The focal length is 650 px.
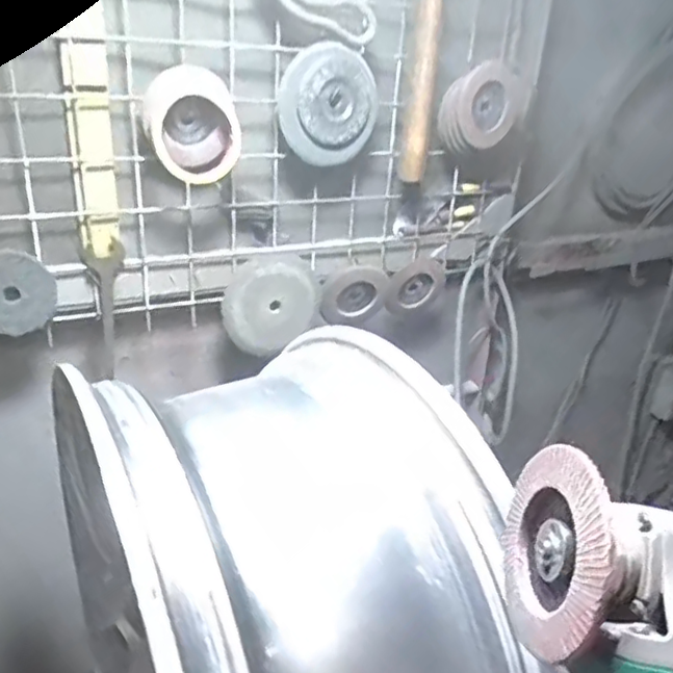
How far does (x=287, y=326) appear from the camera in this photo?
0.789m

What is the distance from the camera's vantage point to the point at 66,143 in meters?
0.633

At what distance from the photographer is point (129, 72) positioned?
2.086ft

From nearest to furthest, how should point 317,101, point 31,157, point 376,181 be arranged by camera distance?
point 31,157 < point 317,101 < point 376,181

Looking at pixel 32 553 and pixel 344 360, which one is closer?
pixel 344 360

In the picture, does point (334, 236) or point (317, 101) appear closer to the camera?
point (317, 101)

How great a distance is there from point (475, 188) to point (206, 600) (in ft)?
2.228

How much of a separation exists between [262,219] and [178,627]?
0.520 m

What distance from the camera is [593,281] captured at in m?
1.076

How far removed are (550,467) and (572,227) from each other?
3.036 feet

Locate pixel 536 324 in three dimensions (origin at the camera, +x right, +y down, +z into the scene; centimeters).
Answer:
(34.8, -1.8, 116.4)

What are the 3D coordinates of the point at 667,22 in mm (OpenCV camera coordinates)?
(449, -423, 955)

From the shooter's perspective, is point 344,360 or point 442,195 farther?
point 442,195

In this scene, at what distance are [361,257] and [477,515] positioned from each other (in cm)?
47.1

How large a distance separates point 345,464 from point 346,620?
4.18 inches

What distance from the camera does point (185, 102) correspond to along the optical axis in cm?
66.4

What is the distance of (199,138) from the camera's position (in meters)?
0.682

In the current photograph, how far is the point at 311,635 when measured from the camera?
35.4cm

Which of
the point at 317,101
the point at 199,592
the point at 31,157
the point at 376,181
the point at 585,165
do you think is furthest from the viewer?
the point at 585,165

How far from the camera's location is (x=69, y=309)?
2.210 feet

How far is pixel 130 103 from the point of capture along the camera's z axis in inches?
25.45

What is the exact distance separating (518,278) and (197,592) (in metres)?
0.890

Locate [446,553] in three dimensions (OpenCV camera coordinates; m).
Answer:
(0.068, 0.134, 0.393)
